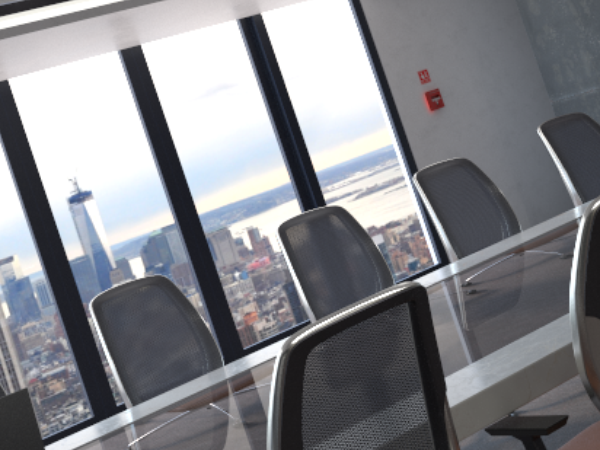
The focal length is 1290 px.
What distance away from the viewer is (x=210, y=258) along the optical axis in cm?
979

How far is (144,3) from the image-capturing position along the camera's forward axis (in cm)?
748

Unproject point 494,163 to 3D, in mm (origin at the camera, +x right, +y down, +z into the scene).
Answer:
(1713, -547, 11549)

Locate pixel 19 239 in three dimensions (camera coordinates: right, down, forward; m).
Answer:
(-1.95, 0.10, 8.92)

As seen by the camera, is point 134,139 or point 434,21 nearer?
point 134,139

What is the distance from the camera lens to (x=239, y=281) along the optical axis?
32.6ft

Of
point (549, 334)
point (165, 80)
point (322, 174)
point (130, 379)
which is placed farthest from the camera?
point (322, 174)

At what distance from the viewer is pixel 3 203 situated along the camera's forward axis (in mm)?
8888

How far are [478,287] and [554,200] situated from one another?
708 centimetres

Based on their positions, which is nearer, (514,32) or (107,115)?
(107,115)

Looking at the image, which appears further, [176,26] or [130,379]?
[176,26]

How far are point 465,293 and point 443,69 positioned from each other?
260 inches

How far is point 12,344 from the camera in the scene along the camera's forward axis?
8786 millimetres

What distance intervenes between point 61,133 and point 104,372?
1.73 metres

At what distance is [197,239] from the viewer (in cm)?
974

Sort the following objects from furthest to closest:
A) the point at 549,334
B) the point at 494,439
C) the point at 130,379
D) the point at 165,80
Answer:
the point at 165,80 > the point at 494,439 > the point at 130,379 > the point at 549,334

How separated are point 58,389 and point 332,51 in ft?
12.1

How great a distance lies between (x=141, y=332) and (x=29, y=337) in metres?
3.77

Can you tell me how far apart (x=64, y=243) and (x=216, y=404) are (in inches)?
194

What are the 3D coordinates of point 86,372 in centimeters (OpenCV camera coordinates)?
(-149, 103, 906)

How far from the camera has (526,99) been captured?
39.0 feet

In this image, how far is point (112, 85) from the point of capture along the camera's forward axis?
375 inches

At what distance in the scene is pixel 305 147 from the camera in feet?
34.1
